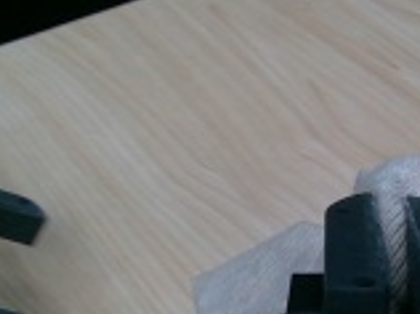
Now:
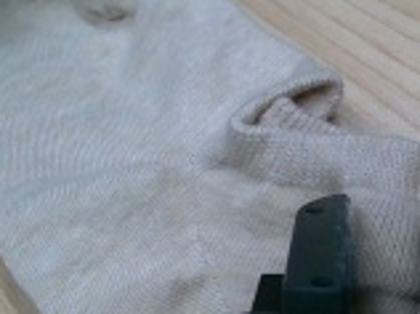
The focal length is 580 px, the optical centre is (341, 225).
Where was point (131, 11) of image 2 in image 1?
out of view
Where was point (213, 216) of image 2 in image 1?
out of view
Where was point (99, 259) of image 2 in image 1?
out of view
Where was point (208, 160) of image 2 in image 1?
out of view
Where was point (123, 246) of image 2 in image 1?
out of view
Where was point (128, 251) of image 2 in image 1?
out of view
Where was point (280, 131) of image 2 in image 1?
out of view
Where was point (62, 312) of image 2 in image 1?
out of view
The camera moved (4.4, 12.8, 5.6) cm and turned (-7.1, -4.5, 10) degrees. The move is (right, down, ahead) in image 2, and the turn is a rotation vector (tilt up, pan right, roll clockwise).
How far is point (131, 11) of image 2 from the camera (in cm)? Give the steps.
Match in image 1: out of view, so can't triangulate
Depth ≈ 17.5 cm
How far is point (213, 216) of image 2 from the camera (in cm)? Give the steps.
Match in image 1: out of view, so can't triangulate
Depth ≈ 12.3 cm
